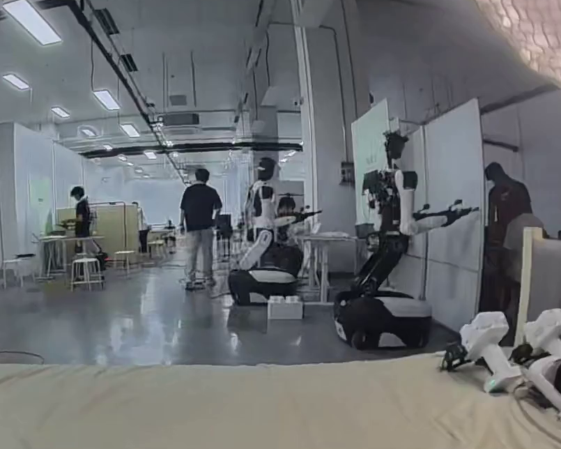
**Is it the surface at (364, 420) or the surface at (150, 143) that's closer to the camera?**
surface at (364, 420)

**Which has the lower depth value, the surface at (431, 28) or the surface at (77, 334)?**
surface at (77, 334)

**Report the depth value at the surface at (389, 31). In meters, please. Round it. Leave out the unit.**
6.8

**Where along the depth axis is the surface at (33, 49), counting from the camera in meters? Round it. Leave out the unit.**
5.6

**Depth of the surface at (329, 392) from the viewer in meters? Round it. Leave out the unit.**
0.8

